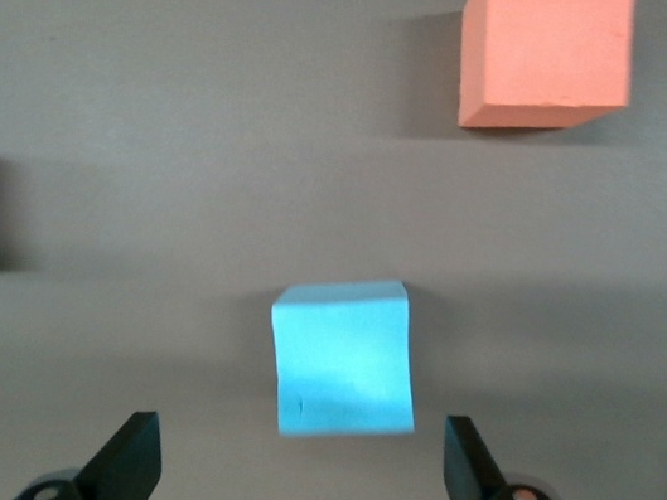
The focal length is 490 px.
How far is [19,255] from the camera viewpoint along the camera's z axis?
0.290 meters

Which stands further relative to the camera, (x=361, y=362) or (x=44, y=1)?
(x=44, y=1)

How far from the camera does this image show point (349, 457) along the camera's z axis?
28.6 centimetres

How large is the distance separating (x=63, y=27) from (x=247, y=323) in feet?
0.655

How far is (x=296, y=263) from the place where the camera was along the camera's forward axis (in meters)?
0.279

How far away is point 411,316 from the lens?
0.277 m

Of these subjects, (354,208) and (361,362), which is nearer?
(361,362)

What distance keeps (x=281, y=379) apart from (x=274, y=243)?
84 millimetres

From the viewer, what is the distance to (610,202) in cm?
26.4

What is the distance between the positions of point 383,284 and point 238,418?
0.118 m

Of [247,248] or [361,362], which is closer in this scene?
[361,362]

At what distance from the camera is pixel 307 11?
267 mm

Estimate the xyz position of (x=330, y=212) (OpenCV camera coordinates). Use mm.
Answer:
(-1, -21, 275)

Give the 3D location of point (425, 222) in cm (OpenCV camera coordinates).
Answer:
(5.1, -1.5, 27.2)

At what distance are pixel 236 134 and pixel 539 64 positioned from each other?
0.521 ft

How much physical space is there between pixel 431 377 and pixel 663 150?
177 mm

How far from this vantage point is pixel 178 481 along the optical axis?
295 mm

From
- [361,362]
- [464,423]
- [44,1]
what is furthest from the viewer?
[44,1]

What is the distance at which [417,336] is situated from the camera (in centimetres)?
27.7

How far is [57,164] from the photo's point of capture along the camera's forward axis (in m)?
0.284

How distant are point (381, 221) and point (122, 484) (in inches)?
7.31

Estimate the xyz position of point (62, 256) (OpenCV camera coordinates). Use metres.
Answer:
(-0.160, 0.004, 0.288)

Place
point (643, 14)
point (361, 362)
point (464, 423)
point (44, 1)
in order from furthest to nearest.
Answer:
point (44, 1) → point (643, 14) → point (361, 362) → point (464, 423)
